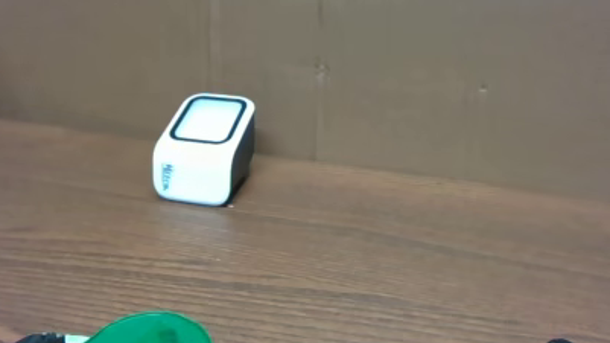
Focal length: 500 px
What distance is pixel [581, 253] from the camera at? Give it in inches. 18.5 inches.
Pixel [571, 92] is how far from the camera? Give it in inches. 21.1 inches.
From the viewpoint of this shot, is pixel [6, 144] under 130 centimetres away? Yes.
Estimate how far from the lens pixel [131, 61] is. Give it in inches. 26.7 inches.
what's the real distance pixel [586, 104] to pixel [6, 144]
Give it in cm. 73.7 centimetres.
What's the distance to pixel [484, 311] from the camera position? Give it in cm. 38.7 centimetres.
